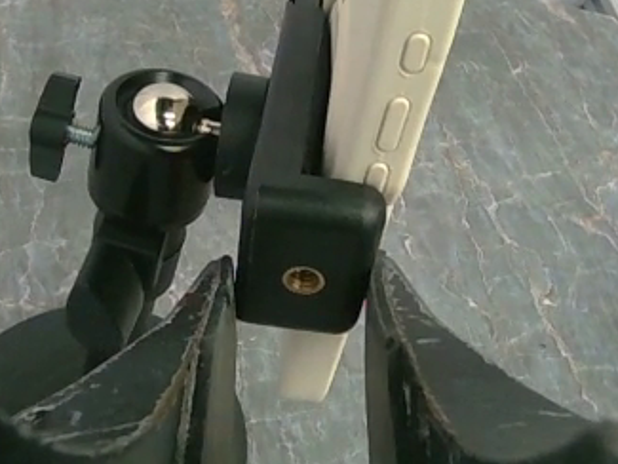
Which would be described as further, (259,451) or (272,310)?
(259,451)

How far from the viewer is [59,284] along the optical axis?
321mm

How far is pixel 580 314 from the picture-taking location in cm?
39.7

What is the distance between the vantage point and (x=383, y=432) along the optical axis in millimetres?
101

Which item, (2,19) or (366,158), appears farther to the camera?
(2,19)

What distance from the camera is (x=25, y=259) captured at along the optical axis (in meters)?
0.324

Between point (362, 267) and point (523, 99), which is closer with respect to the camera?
point (362, 267)

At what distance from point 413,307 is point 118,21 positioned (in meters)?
0.372

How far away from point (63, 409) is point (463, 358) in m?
0.048

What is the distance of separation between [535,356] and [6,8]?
0.343 meters

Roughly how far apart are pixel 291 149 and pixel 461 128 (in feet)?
1.166

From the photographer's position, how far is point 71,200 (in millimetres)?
349

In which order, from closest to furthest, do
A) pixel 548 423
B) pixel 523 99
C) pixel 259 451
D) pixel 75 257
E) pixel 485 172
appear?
1. pixel 548 423
2. pixel 259 451
3. pixel 75 257
4. pixel 485 172
5. pixel 523 99

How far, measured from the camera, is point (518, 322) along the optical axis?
38.1 cm

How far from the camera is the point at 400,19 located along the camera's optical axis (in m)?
0.103

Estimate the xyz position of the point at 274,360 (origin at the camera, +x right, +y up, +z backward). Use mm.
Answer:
(-15, -55, -329)

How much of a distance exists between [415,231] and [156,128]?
0.870 feet

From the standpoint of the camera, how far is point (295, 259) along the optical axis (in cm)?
12.6

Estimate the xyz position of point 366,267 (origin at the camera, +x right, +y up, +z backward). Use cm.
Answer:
(1.0, -0.6, -12.8)

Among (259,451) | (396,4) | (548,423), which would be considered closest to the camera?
(548,423)

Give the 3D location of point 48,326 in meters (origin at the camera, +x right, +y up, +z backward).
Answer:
(-0.102, -0.037, -0.295)

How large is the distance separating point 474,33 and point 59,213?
337 millimetres

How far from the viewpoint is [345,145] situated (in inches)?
4.78
